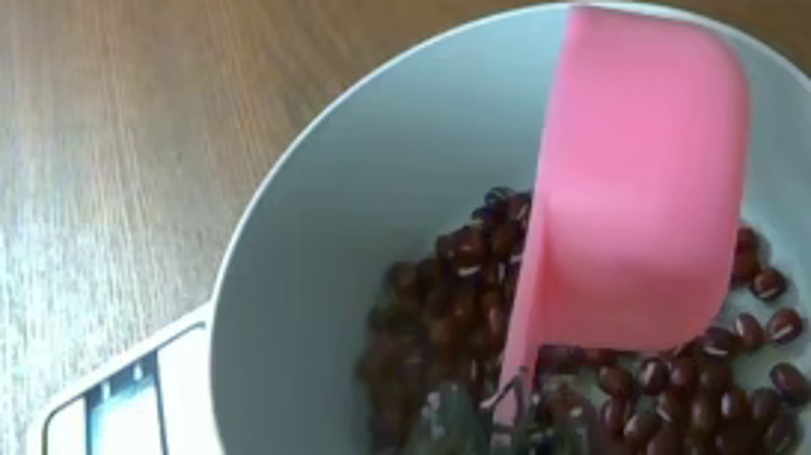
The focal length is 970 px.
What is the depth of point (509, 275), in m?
0.208
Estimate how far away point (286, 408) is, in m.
0.179
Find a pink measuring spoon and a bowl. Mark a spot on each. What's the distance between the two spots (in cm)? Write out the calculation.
Pink measuring spoon: at (646, 111), depth ≈ 11.9 cm
Bowl: at (429, 132), depth ≈ 21.3 cm
Offset in the image plane ≈ 3.7 cm
Depth offset = 21.3 - 11.9 = 9.4 cm
Total distance = √(offset in the image plane² + depth offset²) = √(3.7² + 9.4²) = 10.1 cm
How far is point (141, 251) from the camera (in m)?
0.312
